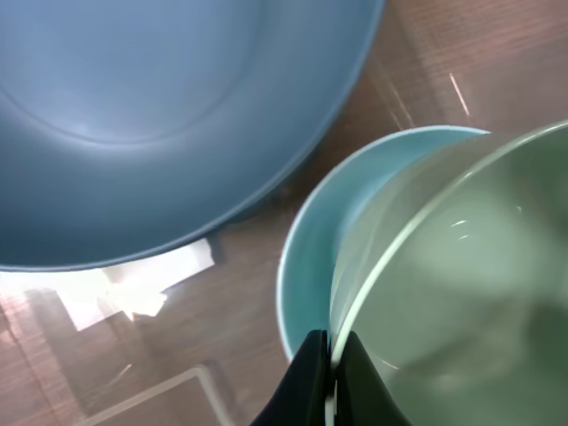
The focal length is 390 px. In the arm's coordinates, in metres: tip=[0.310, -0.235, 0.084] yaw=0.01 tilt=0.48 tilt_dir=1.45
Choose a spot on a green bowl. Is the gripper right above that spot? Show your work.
Green bowl: at (525, 273)
Going straight down, the gripper lands at: (321, 286)
Error right in the picture ≈ 0.076 m
Error up in the picture ≈ 0.013 m
Picture right, in the arm's axes = (cos(yaw), sin(yaw)) = (cos(0.01), sin(0.01)) = (1.000, 0.010)
Picture up, in the arm's axes = (-sin(yaw), cos(yaw)) = (-0.010, 1.000)
Move = error right × picture right + error up × picture up = 0.076 × (1.000, 0.010) + 0.013 × (-0.010, 1.000) = (0.076, 0.014) m
New position = tip + move = (0.310, -0.235) + (0.076, 0.014) = (0.386, -0.221) m
Length of the move = √(0.076² + 0.014²) = 0.077 m
Lined up (within 0.02 m)? 0.077 ≥ 0.02, so no
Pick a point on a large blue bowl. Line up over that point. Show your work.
Large blue bowl: at (134, 106)
Going straight down, the gripper lands at: (321, 286)
Error right in the picture ≈ -0.079 m
Error up in the picture ≈ 0.079 m
Picture right, in the arm's axes = (cos(yaw), sin(yaw)) = (cos(0.01), sin(0.01)) = (1.000, 0.010)
Picture up, in the arm's axes = (-sin(yaw), cos(yaw)) = (-0.010, 1.000)
Move = error right × picture right + error up × picture up = -0.079 × (1.000, 0.010) + 0.079 × (-0.010, 1.000) = (-0.080, 0.078) m
New position = tip + move = (0.310, -0.235) + (-0.080, 0.078) = (0.230, -0.157) m
Length of the move = √((-0.080)² + 0.078²) = 0.112 m
Already lined up (within 0.02 m)? 0.112 ≥ 0.02, so no
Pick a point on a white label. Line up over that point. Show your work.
White label: at (129, 283)
Going straight down, the gripper lands at: (321, 286)
Error right in the picture ≈ -0.090 m
Error up in the picture ≈ 0.002 m
Picture right, in the arm's axes = (cos(yaw), sin(yaw)) = (cos(0.01), sin(0.01)) = (1.000, 0.010)
Picture up, in the arm's axes = (-sin(yaw), cos(yaw)) = (-0.010, 1.000)
Move = error right × picture right + error up × picture up = -0.090 × (1.000, 0.010) + 0.002 × (-0.010, 1.000) = (-0.090, 0.001) m
New position = tip + move = (0.310, -0.235) + (-0.090, 0.001) = (0.220, -0.234) m
Length of the move = √((-0.090)² + 0.001²) = 0.090 m
Already lined up (within 0.02 m)? 0.090 ≥ 0.02, so no
